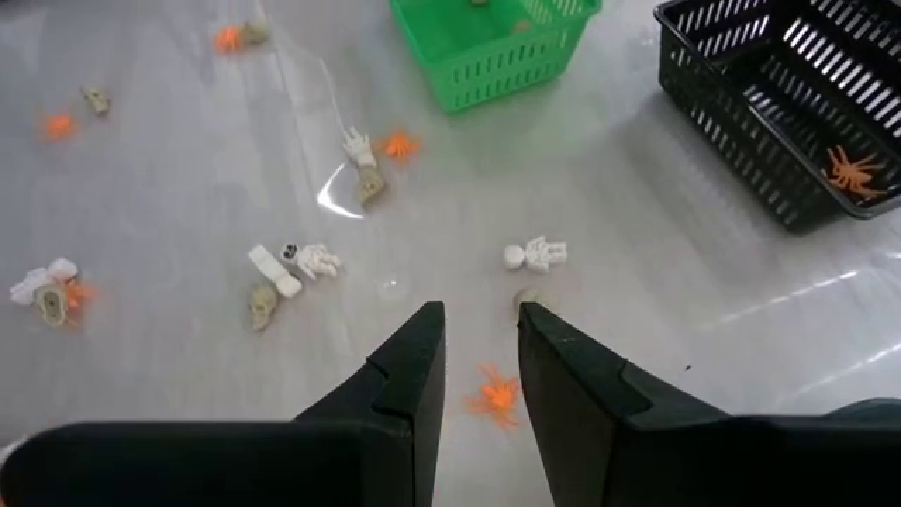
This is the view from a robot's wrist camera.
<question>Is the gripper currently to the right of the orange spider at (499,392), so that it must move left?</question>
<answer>no</answer>
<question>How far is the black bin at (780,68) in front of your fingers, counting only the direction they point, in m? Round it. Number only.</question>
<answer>0.22</answer>
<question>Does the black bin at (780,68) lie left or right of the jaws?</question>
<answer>right</answer>
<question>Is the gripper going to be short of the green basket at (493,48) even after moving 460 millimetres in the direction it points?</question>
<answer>no</answer>
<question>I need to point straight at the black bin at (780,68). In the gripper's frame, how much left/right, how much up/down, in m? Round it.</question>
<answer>right by 0.21, then up by 0.06</answer>
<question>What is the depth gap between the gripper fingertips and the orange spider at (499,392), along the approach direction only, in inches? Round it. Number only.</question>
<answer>4</answer>
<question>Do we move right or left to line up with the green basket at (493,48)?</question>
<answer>right</answer>
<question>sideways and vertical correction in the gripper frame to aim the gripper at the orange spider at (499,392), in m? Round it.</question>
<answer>right by 0.02, then down by 0.09</answer>
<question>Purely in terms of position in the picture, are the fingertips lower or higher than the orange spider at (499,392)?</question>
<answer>higher</answer>
